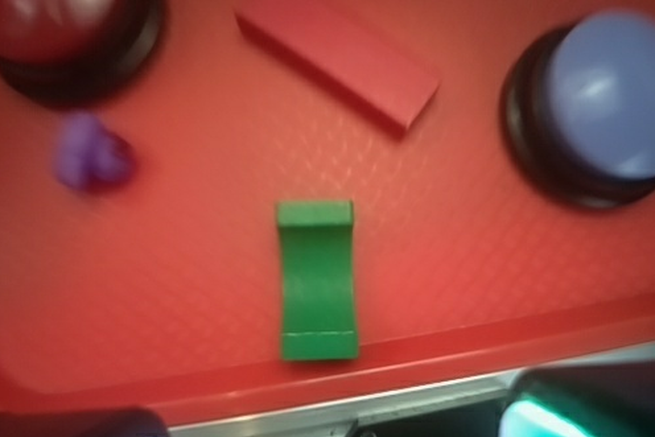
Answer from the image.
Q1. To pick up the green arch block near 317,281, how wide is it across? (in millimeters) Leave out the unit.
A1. 29

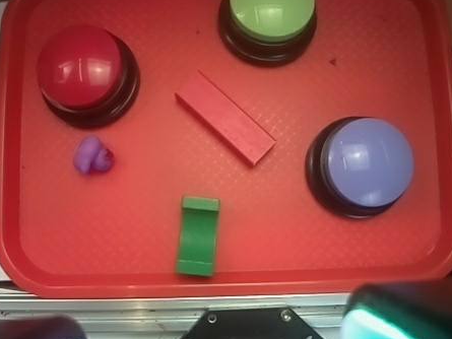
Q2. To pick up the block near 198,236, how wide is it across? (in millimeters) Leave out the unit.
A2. 30

